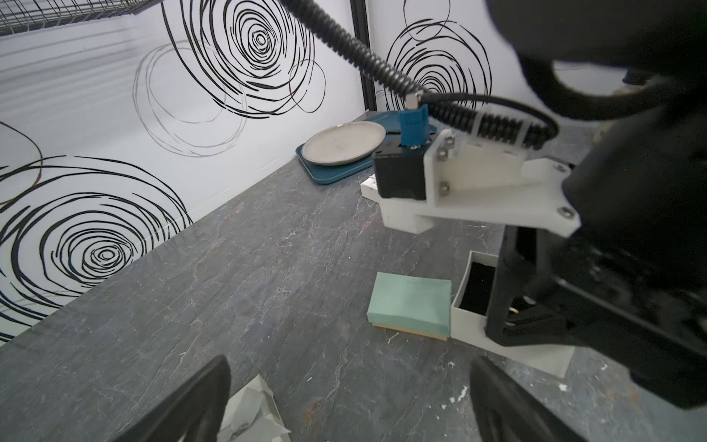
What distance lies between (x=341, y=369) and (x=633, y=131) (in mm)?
254

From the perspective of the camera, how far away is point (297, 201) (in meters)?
0.49

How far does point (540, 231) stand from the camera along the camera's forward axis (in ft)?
0.35

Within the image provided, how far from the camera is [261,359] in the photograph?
0.27 metres

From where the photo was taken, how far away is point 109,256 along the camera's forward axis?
455 mm

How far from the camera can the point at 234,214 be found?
498 mm

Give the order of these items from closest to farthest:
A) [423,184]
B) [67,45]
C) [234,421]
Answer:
[423,184]
[234,421]
[67,45]

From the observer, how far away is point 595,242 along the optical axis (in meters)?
0.10

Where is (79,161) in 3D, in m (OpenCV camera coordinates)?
(-0.447, -0.091, 0.401)

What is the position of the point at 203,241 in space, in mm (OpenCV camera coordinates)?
(-273, 36, 450)

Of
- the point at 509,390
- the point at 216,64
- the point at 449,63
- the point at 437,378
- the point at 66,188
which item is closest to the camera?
the point at 509,390

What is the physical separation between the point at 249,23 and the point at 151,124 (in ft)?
0.90

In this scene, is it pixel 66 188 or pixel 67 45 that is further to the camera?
pixel 66 188

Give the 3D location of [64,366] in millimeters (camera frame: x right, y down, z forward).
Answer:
(-370, 174, 312)

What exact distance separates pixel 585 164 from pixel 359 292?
24.7 cm

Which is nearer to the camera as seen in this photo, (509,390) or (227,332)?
(509,390)

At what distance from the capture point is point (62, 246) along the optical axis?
0.41m

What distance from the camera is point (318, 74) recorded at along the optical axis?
2.209ft

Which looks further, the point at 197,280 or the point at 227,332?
the point at 197,280

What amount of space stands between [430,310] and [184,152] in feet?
1.76

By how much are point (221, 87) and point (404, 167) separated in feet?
1.80

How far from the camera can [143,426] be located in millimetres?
61

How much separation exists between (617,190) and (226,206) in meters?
0.57
